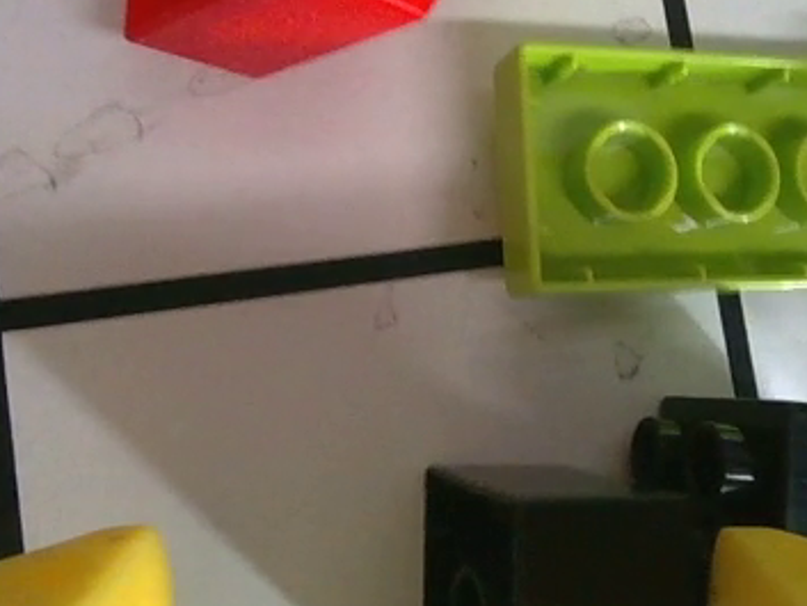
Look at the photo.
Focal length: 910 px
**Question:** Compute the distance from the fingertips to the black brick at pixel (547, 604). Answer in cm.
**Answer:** 1.3 centimetres

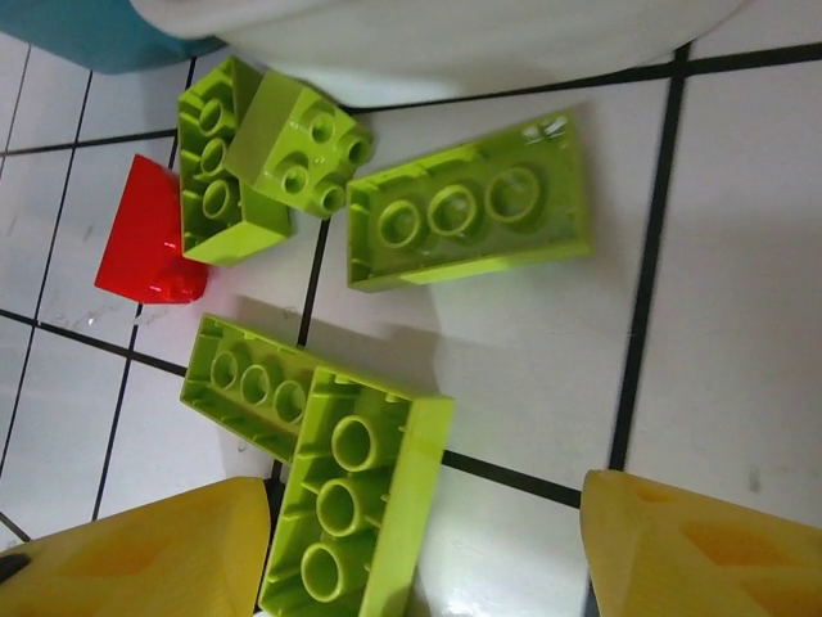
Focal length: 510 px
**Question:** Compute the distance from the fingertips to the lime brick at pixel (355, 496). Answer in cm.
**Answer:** 3.0 centimetres

